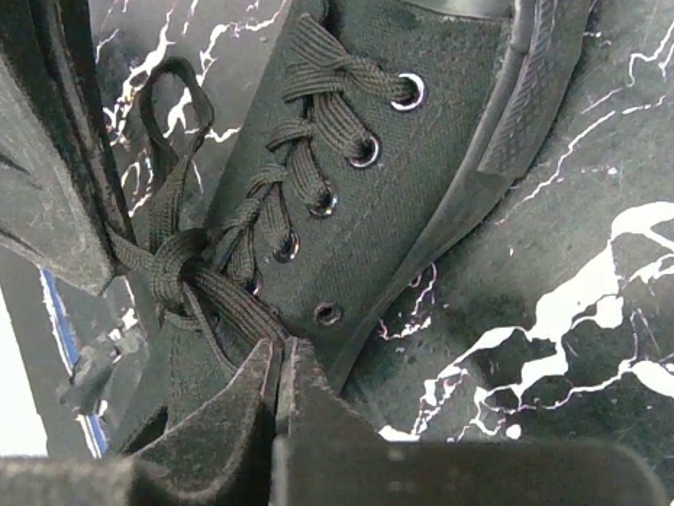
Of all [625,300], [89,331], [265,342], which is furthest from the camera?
[89,331]

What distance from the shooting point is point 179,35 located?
279 millimetres

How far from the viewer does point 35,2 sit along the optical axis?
150 millimetres

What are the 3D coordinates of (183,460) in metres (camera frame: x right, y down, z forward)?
(-0.019, 0.025, 0.075)

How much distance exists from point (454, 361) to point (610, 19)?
0.102 metres

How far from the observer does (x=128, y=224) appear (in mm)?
181

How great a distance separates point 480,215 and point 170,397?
0.355 ft

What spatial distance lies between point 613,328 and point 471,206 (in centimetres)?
4.8

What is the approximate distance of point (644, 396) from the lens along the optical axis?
0.157 meters

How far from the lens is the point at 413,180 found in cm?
15.5

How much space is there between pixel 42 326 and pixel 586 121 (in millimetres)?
317

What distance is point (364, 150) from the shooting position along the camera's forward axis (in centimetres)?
15.6

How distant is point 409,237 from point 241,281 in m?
0.047

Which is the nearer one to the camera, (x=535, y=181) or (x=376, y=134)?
(x=376, y=134)

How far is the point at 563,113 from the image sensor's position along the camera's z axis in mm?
172

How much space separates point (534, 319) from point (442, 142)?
0.190 feet

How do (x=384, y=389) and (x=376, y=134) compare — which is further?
(x=384, y=389)

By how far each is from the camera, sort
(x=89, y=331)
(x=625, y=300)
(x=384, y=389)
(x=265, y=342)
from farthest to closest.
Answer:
(x=89, y=331) → (x=384, y=389) → (x=625, y=300) → (x=265, y=342)

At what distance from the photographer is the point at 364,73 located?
149mm

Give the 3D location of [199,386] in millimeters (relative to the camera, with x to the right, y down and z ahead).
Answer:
(-40, 39, 179)

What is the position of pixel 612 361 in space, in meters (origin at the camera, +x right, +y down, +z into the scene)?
(0.070, 0.028, 0.162)

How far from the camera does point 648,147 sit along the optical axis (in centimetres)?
15.8

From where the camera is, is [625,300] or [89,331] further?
[89,331]
